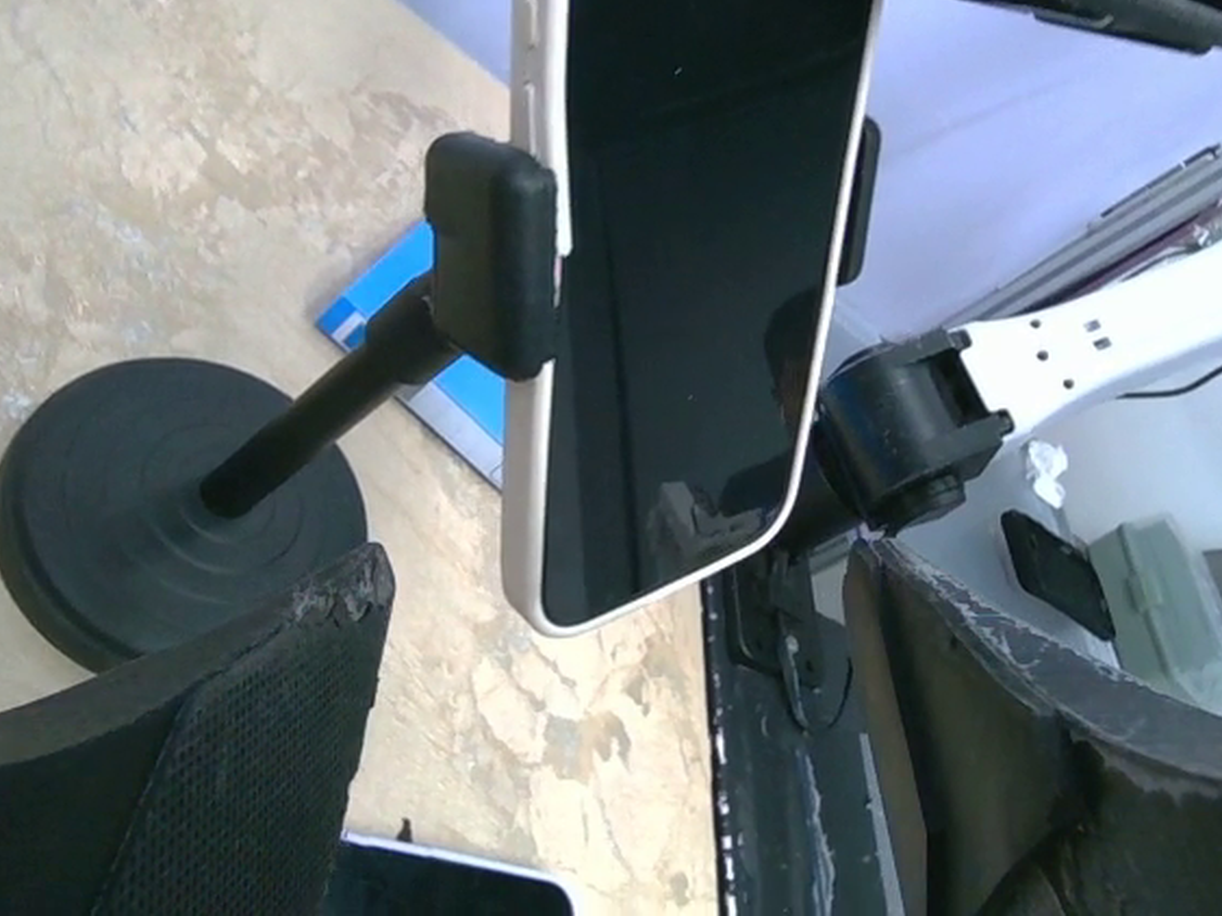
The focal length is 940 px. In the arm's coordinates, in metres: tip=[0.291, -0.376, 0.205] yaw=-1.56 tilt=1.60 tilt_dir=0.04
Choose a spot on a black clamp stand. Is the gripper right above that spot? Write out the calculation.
Black clamp stand: at (174, 487)
Going straight down, the gripper lands at: (159, 869)
Gap right in the image ≈ -0.041 m
Gap up in the image ≈ 0.098 m
Image right, in the arm's axes = (cos(yaw), sin(yaw)) = (cos(-1.56), sin(-1.56)) = (0.011, -1.000)
Image up, in the arm's axes = (-sin(yaw), cos(yaw)) = (1.000, 0.011)
Move = gap right * image right + gap up * image up = -0.041 * (0.011, -1.000) + 0.098 * (1.000, 0.011) = (0.098, 0.042) m
Target = tip + move = (0.291, -0.376) + (0.098, 0.042) = (0.389, -0.334) m
Distance to move = sqrt(0.098^2 + 0.042^2) = 0.107 m
Lined up (within 0.02 m)? 0.107 >= 0.02, so no
